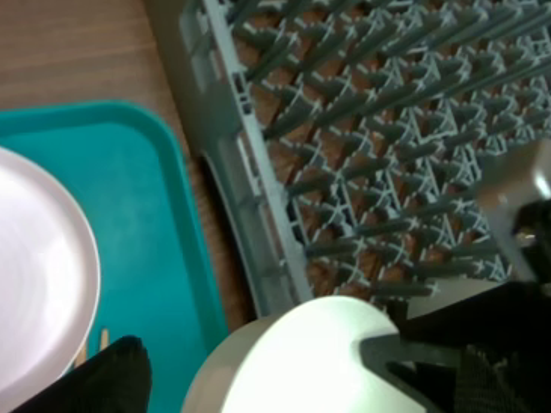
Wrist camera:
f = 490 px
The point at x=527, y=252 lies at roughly 15.3 centimeters from the camera.
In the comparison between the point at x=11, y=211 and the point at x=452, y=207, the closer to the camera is the point at x=11, y=211.
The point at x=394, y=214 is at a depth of 45.4 centimeters.
